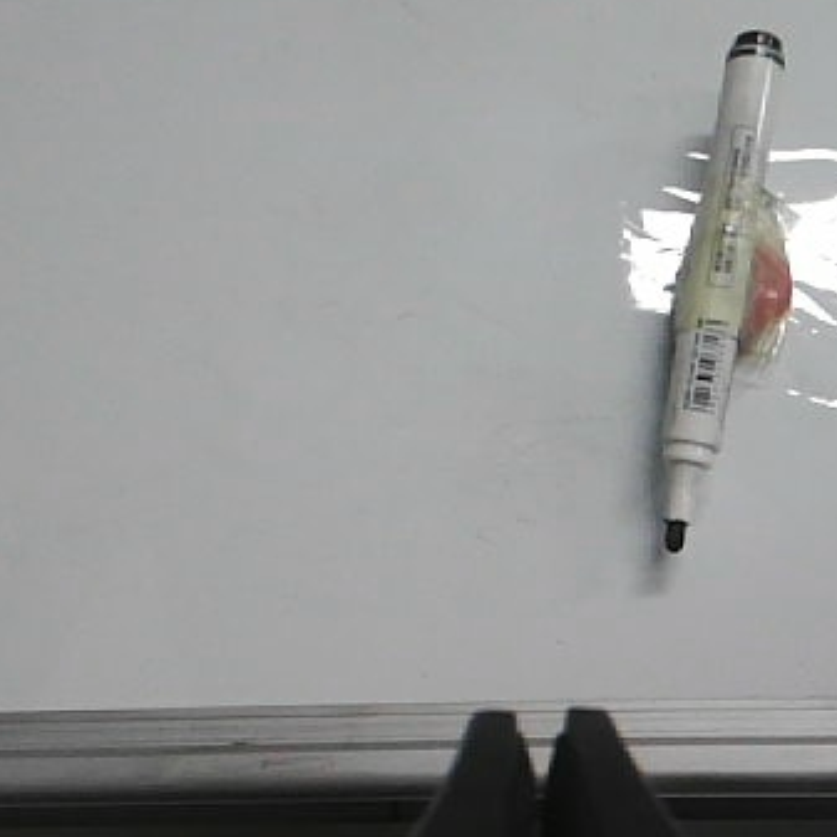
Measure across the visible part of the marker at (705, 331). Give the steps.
True size ≈ 13.6 cm
Edge pixels: (669, 549), (755, 30)
Size in the image = √((755 - 669)² + (549 - 30)²) = 526 px
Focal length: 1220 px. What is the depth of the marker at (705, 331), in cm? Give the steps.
Distance = focal length × true size / size in the image = 1220 × 13.6 / 526 = 31.5 cm
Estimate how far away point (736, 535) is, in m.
0.31
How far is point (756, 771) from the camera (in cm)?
28.8
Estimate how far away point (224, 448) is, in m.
0.31
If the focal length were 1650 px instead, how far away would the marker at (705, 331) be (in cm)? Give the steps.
Distance = focal length × true size / size in the image = 1650 × 13.6 / 526 = 42.7 cm
